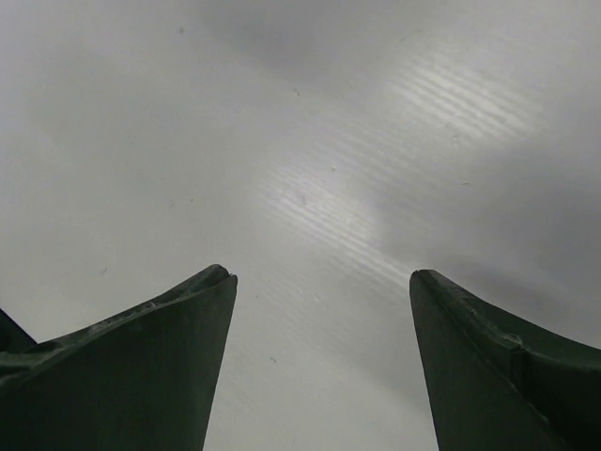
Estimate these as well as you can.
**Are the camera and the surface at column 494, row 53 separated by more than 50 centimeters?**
no

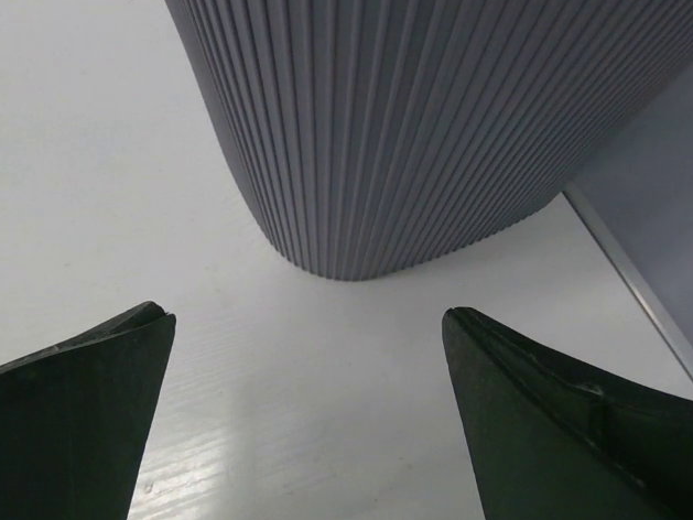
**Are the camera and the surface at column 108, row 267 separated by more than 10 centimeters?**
yes

